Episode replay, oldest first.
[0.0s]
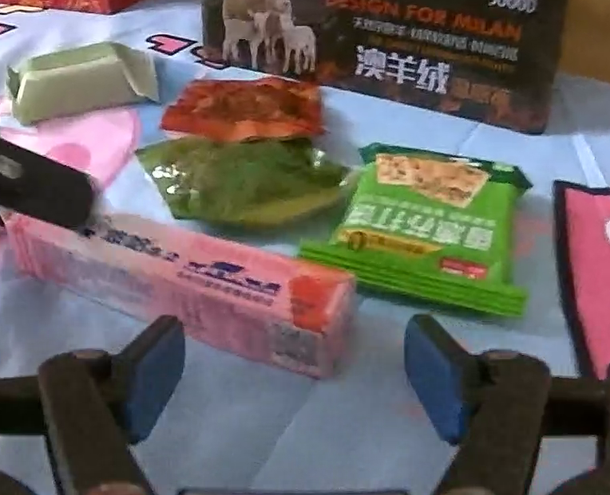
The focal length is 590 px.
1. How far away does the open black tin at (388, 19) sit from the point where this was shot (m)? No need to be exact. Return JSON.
{"answer_m": 0.27}
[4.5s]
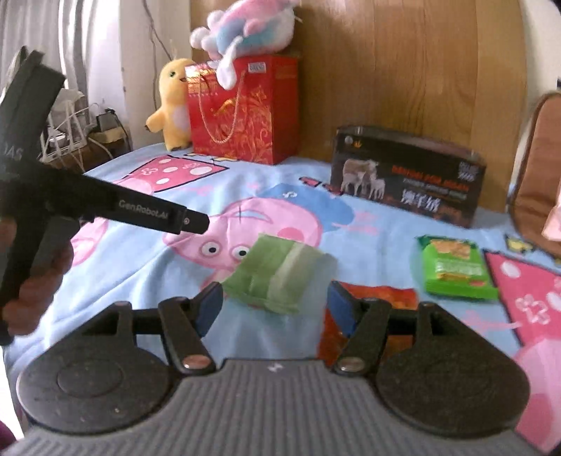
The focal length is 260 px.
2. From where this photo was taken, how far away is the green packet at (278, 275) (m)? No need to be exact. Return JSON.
{"answer_m": 0.18}
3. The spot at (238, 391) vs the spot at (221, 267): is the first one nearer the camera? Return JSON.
{"answer": true}
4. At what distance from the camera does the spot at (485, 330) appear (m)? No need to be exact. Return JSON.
{"answer_m": 0.13}
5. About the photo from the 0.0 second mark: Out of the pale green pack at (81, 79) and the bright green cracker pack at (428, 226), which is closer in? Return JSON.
{"answer": "bright green cracker pack"}
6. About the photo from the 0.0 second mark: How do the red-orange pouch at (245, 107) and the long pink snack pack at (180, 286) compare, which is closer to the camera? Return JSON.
{"answer": "long pink snack pack"}
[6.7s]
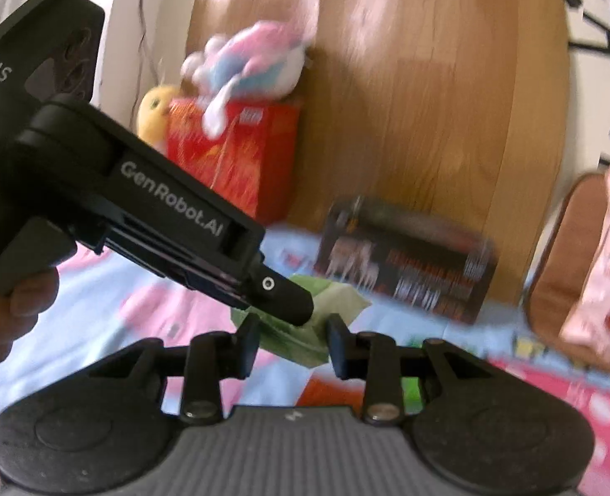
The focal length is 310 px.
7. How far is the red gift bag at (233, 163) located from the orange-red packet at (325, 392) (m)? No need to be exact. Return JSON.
{"answer_m": 0.35}
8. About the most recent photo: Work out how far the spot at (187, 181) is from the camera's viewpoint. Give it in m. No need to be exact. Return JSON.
{"answer_m": 0.08}
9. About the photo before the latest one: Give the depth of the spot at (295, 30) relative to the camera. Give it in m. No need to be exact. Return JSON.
{"answer_m": 0.39}
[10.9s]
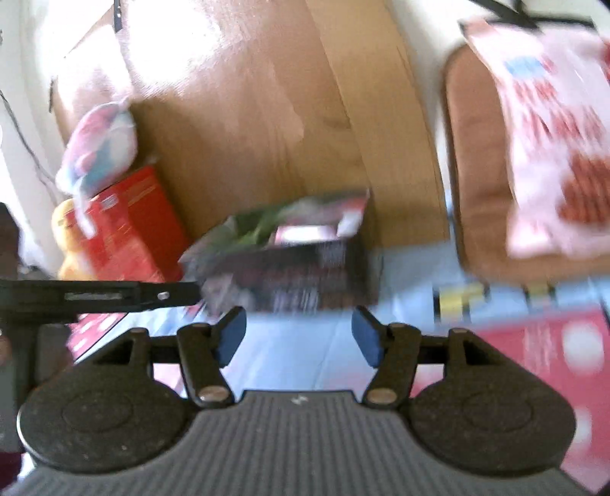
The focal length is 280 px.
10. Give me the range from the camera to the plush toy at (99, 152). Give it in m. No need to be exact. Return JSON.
{"answer_m": 0.33}
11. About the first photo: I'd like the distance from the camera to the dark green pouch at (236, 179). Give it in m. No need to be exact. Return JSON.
{"answer_m": 0.21}
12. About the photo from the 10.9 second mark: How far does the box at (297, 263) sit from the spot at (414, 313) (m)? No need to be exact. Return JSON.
{"answer_m": 0.11}
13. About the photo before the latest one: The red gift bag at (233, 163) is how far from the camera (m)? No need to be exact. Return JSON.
{"answer_m": 0.43}
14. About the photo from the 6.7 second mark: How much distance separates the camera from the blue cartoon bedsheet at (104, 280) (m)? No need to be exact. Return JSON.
{"answer_m": 0.27}
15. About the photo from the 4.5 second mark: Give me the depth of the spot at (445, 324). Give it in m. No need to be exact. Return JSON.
{"answer_m": 0.07}
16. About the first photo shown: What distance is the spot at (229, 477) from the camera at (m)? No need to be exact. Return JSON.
{"answer_m": 0.14}
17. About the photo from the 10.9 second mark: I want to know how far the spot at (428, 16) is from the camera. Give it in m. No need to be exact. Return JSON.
{"answer_m": 0.22}
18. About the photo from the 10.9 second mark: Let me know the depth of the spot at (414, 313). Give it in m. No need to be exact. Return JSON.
{"answer_m": 0.22}
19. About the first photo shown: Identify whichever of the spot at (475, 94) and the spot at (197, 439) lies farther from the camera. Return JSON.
{"answer": "spot at (475, 94)"}
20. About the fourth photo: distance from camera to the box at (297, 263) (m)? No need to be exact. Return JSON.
{"answer_m": 0.26}
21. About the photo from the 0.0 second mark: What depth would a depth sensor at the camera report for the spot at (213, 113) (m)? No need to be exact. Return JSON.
{"answer_m": 0.25}
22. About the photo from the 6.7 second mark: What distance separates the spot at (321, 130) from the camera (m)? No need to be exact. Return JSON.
{"answer_m": 0.47}
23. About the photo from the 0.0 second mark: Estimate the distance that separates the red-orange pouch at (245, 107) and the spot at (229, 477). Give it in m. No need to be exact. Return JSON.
{"answer_m": 0.17}
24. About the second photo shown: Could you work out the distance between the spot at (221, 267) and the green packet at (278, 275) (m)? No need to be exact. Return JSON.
{"answer_m": 0.06}
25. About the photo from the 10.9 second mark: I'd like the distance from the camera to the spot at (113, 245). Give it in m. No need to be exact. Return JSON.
{"answer_m": 0.42}
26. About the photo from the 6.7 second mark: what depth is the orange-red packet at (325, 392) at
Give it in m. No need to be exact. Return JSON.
{"answer_m": 0.19}
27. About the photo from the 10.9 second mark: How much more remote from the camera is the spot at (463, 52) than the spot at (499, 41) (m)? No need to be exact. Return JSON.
{"answer_m": 0.06}
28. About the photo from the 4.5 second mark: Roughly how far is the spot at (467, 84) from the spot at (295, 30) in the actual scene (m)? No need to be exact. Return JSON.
{"answer_m": 0.32}
